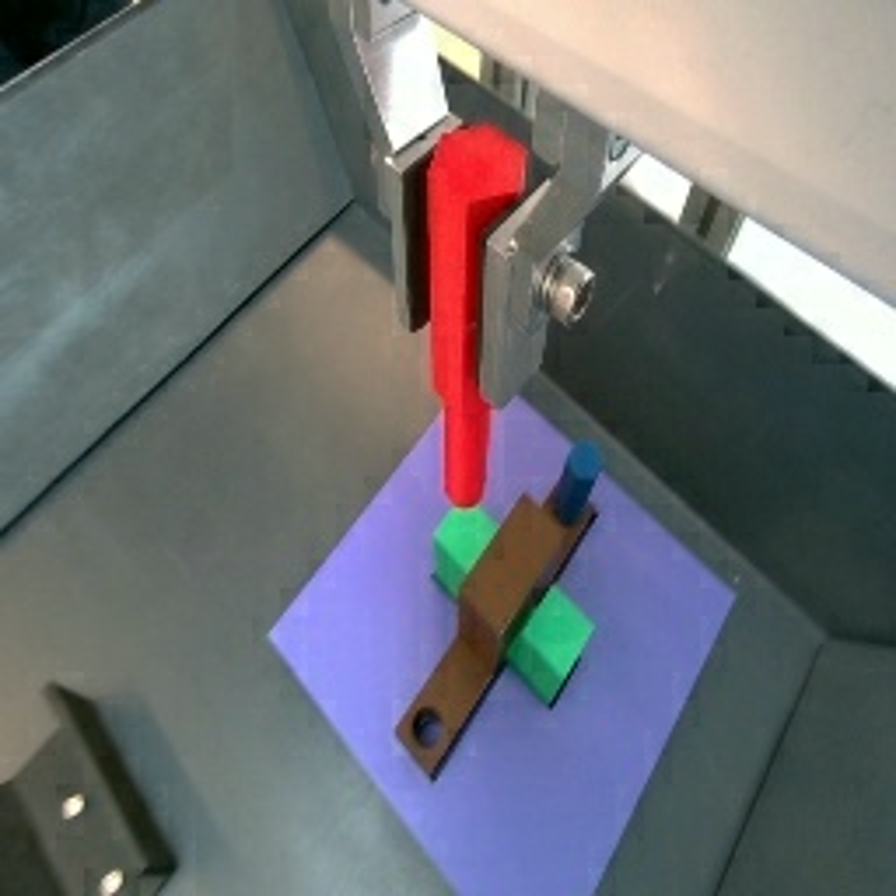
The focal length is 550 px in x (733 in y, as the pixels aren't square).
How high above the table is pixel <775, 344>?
14.1 centimetres.
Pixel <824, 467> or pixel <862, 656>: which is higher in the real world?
Pixel <824, 467>.
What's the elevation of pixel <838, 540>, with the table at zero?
7.0 centimetres.
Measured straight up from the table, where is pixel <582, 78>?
37.8 centimetres.
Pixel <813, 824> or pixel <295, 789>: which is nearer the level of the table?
Pixel <295, 789>.
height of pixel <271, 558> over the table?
0.0 centimetres.
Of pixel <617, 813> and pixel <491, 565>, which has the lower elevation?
Pixel <617, 813>.
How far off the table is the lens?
42.3 centimetres.
